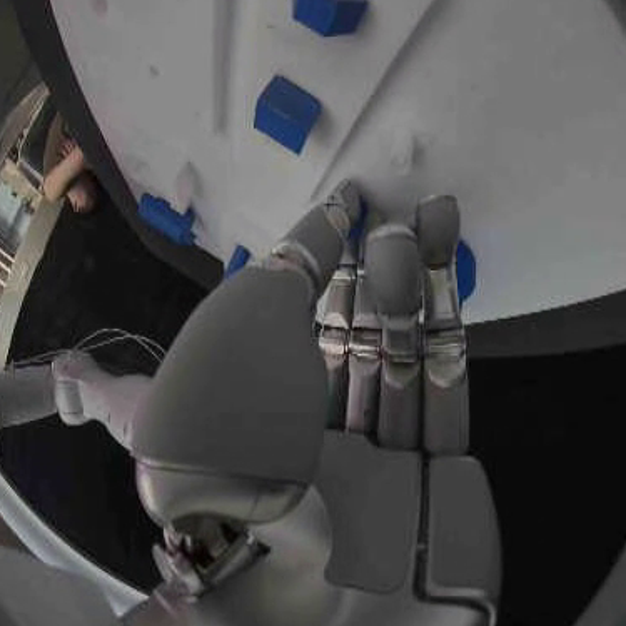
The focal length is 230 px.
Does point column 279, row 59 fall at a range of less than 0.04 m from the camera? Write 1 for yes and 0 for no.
0
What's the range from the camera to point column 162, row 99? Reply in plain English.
The distance between the camera and point column 162, row 99 comes out to 0.095 m.
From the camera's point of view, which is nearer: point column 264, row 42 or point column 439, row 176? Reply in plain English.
Of point column 264, row 42 and point column 439, row 176, nearest the camera position is point column 264, row 42.
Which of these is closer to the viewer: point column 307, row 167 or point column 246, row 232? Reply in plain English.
Between point column 307, row 167 and point column 246, row 232, the one closer to the camera is point column 307, row 167.
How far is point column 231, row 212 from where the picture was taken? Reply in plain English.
Point column 231, row 212 lies at roughly 0.185 m from the camera.
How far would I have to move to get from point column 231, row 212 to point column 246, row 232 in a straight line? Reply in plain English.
Taking depth into account, point column 231, row 212 and point column 246, row 232 are 0.020 m apart.
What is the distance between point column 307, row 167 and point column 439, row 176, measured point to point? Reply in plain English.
The actual distance between point column 307, row 167 and point column 439, row 176 is close to 0.068 m.
